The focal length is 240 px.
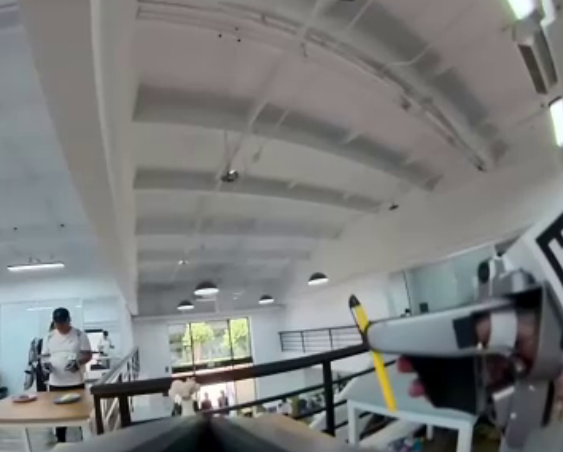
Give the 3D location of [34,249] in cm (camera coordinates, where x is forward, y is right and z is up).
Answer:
(361.5, -545.6, -12.8)

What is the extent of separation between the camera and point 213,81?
7.935 feet

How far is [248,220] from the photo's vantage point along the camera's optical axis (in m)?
5.755

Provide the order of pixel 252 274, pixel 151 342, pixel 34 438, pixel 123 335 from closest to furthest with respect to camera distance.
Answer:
pixel 34 438
pixel 123 335
pixel 151 342
pixel 252 274

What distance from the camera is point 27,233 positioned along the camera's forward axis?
10.597 ft

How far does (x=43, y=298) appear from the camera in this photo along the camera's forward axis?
3.511 metres

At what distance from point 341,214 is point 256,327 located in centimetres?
402.4

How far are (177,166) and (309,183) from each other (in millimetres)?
2536

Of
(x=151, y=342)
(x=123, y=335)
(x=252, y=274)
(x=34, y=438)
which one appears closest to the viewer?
(x=34, y=438)

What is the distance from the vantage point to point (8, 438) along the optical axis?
90.5 cm

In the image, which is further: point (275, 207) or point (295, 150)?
point (275, 207)

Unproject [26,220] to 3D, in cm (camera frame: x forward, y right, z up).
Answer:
(293.4, -457.1, 47.6)

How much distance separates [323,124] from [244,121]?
1.124 meters

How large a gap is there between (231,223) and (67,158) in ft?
15.501

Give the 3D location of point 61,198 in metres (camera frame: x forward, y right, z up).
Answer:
(2.970, -3.481, 0.718)

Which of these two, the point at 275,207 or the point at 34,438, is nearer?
the point at 34,438

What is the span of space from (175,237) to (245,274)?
277.4 centimetres

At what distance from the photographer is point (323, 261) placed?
7.592m

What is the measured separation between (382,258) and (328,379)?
5.329m

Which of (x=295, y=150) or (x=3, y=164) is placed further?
(x=295, y=150)

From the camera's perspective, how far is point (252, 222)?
19.327 feet

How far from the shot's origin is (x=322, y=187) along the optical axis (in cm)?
524.6

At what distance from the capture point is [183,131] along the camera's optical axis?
2969 millimetres
